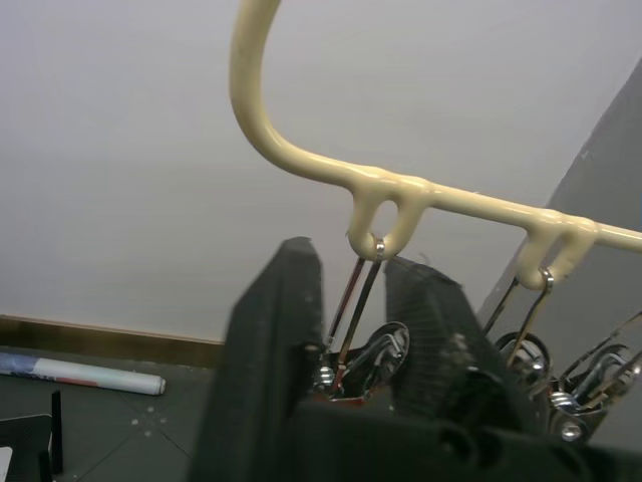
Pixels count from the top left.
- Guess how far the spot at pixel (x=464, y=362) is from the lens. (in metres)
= 0.07
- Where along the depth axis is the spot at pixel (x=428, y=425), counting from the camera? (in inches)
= 2
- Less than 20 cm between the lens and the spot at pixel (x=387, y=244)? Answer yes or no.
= Yes
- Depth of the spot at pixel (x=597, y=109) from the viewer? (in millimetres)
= 771
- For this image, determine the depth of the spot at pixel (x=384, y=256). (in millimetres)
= 124
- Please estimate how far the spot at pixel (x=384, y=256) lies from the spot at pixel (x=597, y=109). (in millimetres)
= 876
